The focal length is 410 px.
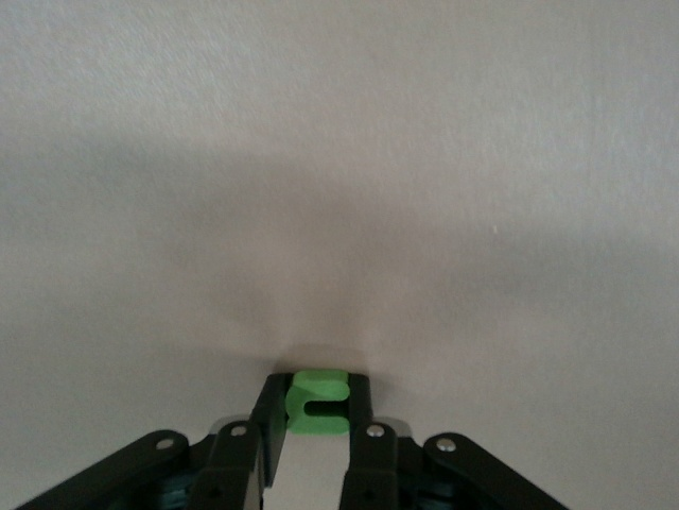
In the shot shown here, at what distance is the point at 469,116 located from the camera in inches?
5.27

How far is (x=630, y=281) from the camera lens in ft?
0.470

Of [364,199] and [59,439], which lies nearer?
[364,199]

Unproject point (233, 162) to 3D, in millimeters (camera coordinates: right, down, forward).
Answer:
(-37, -33, 139)

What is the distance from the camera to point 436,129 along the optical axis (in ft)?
0.443

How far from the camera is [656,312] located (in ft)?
0.477

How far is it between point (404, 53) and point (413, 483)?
0.415ft

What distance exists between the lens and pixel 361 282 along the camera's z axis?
0.480 ft

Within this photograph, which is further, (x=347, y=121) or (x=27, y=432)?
(x=27, y=432)

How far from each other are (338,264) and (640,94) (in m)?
0.112

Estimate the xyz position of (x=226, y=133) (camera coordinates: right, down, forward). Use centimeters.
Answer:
(-3.9, -4.2, 13.7)

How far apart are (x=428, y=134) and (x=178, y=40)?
86 mm

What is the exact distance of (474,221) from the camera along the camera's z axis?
141 millimetres

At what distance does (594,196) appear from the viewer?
13.8cm

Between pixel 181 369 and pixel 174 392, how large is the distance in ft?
0.035

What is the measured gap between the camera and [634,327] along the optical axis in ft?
0.482

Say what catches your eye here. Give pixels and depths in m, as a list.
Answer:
- green letter [318,409]: 0.150 m
